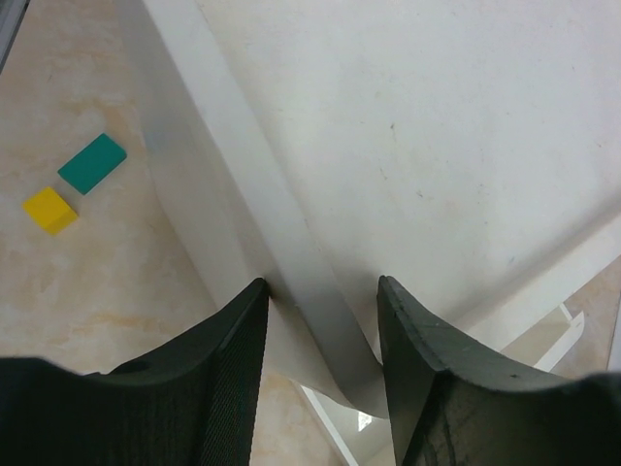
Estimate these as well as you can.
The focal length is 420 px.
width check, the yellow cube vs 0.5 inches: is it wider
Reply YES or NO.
YES.
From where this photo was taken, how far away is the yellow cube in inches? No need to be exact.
Roughly 13 inches.
